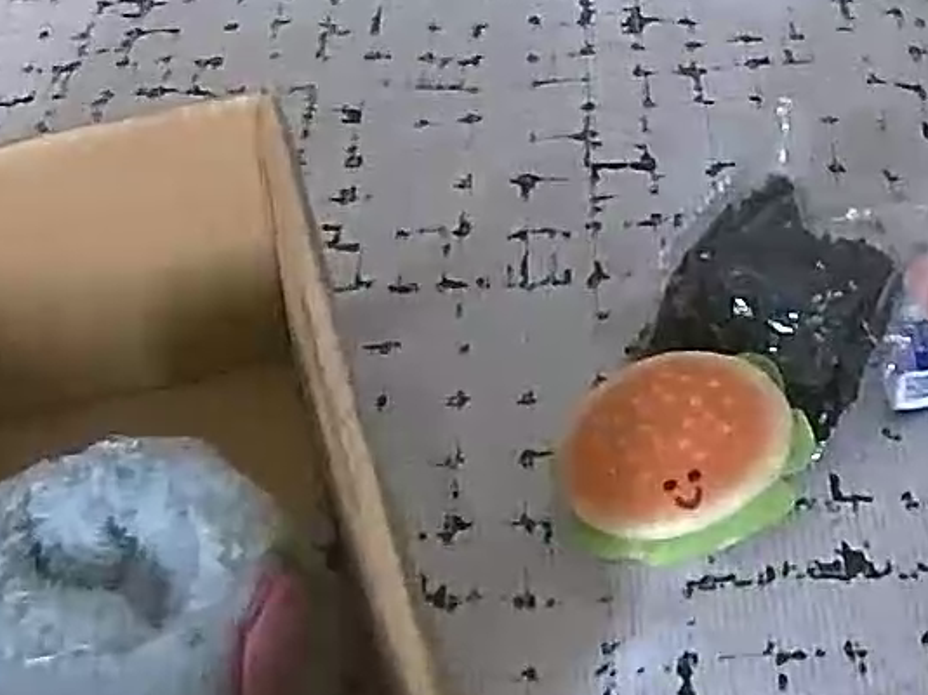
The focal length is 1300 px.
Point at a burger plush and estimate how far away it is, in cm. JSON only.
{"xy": [675, 464], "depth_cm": 30.1}
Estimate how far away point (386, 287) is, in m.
0.38
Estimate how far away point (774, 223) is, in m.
0.34
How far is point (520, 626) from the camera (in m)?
0.31
